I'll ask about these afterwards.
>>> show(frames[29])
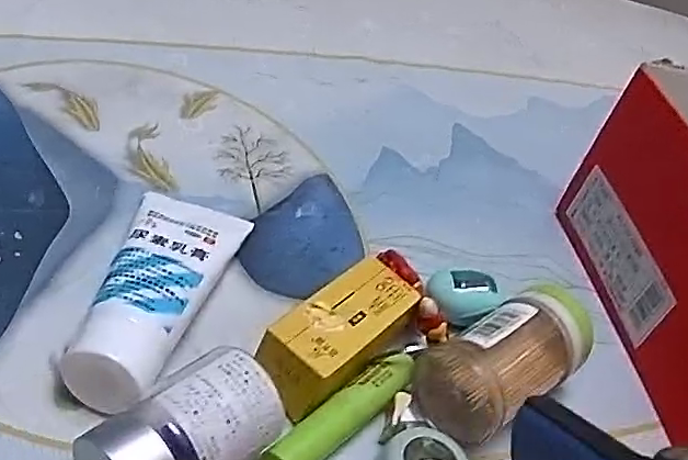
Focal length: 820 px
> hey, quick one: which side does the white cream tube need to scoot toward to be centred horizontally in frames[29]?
right
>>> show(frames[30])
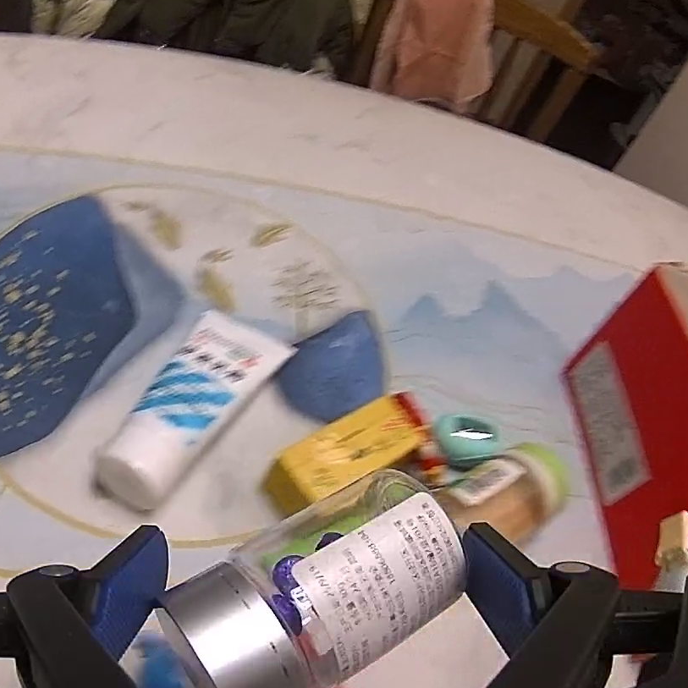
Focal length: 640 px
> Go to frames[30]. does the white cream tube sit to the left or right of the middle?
left
